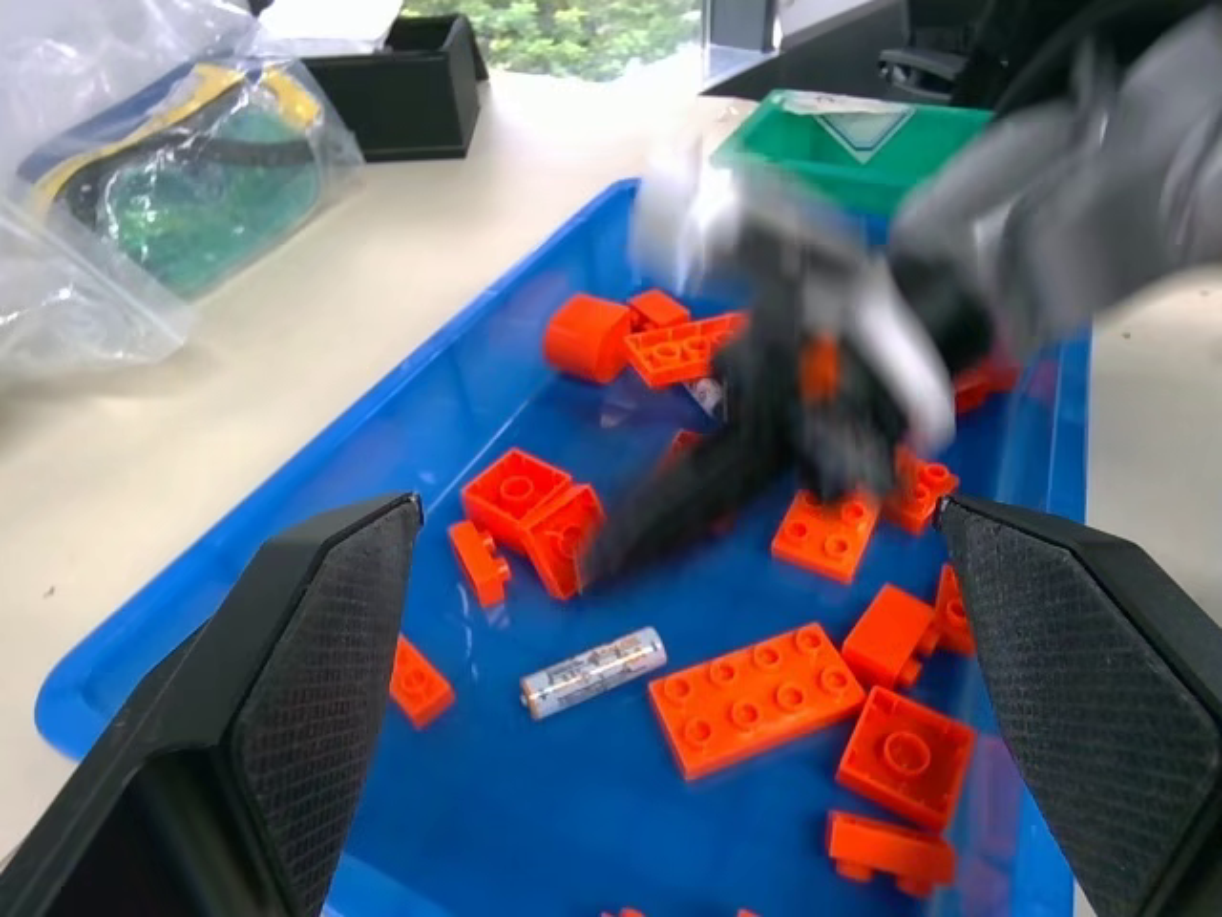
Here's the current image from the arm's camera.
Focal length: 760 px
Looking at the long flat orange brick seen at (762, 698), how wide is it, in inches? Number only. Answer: 1.2
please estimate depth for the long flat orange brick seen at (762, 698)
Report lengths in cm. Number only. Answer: 22.3
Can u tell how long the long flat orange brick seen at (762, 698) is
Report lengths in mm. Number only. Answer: 57
